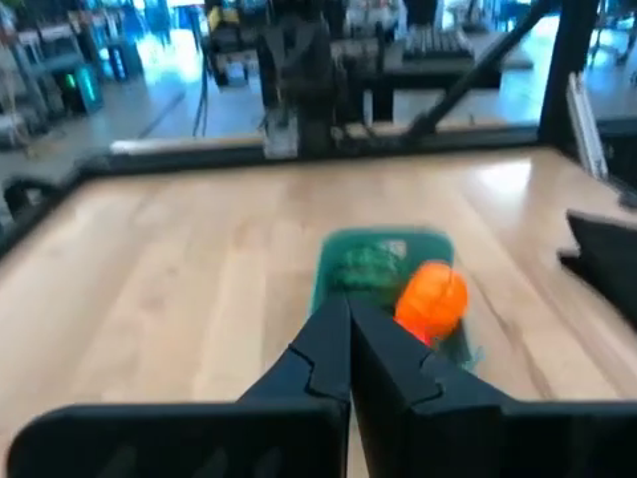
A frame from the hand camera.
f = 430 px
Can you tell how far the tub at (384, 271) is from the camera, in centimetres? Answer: 32.1 centimetres
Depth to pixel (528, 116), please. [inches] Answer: 29.6 inches
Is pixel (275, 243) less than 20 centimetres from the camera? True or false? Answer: false
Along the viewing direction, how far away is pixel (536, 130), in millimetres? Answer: 690 millimetres
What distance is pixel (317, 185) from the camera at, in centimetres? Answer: 59.5 centimetres
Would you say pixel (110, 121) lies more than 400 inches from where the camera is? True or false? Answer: false
